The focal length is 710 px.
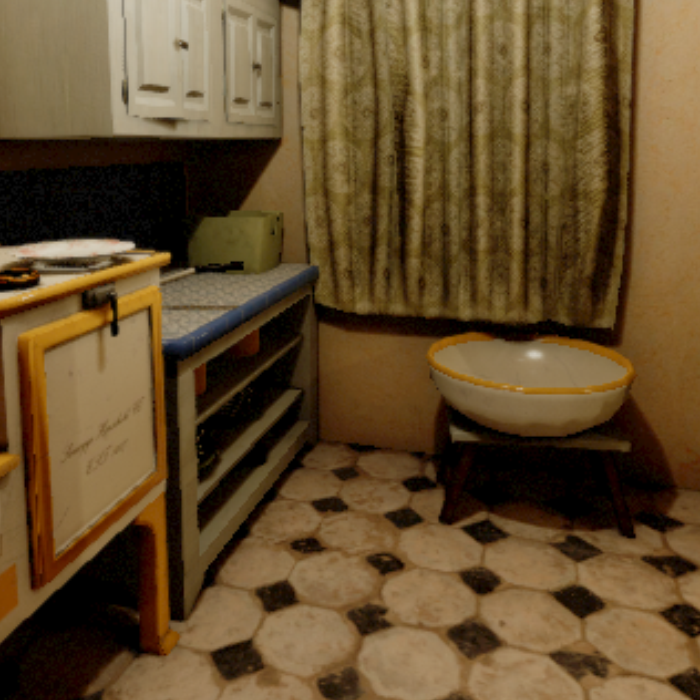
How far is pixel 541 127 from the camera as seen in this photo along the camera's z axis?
2.66 m

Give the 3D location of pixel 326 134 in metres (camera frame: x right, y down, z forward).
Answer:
(-0.10, -0.90, 2.82)

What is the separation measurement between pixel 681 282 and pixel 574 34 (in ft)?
3.30

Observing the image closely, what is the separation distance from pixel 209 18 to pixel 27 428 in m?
1.51

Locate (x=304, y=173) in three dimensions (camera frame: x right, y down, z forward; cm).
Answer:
(-20, -78, 300)

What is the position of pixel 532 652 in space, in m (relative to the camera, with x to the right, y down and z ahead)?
(0.46, 0.76, 2.08)

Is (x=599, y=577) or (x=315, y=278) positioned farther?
(x=315, y=278)

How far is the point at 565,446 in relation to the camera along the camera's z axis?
2.53 metres

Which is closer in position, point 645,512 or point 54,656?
point 54,656

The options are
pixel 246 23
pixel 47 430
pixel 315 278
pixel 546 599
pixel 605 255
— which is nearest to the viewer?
pixel 47 430

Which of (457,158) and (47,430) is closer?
(47,430)

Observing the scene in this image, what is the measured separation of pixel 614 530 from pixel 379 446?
994 mm

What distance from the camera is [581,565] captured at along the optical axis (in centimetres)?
246

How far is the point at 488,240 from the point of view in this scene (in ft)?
9.22

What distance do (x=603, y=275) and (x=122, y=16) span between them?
6.35 ft

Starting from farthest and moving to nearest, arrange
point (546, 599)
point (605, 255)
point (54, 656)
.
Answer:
point (605, 255) → point (546, 599) → point (54, 656)

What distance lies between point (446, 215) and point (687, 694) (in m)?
1.66

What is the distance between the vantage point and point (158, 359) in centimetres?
176

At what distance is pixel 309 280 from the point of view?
2876 millimetres

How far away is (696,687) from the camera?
6.52 ft

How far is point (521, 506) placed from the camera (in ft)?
9.23

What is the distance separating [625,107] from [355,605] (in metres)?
1.91

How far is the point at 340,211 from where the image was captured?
9.57 ft
